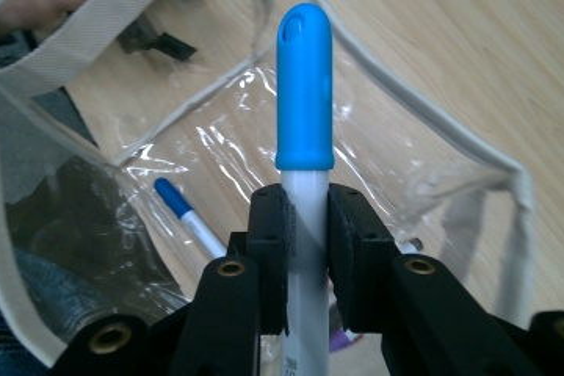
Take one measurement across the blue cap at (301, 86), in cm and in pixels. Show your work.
Physical size ~ 1.7 cm
Edge pixels: (278, 86), (331, 86)
Size in the image = 331 - 278 = 53 px
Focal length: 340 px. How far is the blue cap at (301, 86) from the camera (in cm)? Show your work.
Distance from the camera = focal length * physical size / size in the image = 340 * 1.7 / 53 = 10.9 cm
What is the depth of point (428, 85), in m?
0.37
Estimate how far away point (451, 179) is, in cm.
34.5
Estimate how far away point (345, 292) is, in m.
0.08
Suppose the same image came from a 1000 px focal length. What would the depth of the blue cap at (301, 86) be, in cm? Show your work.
Distance from the camera = focal length * physical size / size in the image = 1000 * 1.7 / 53 = 32.1 cm
